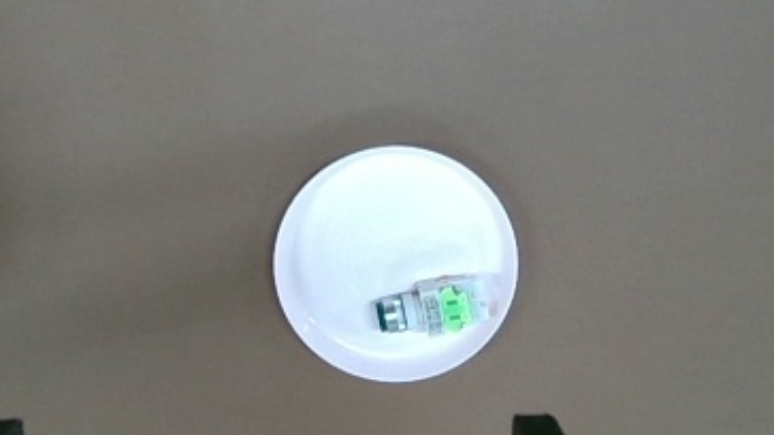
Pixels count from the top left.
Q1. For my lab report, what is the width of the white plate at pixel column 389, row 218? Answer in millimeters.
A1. 185 millimeters

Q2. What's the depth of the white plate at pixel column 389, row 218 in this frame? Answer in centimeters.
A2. 63.2 centimeters

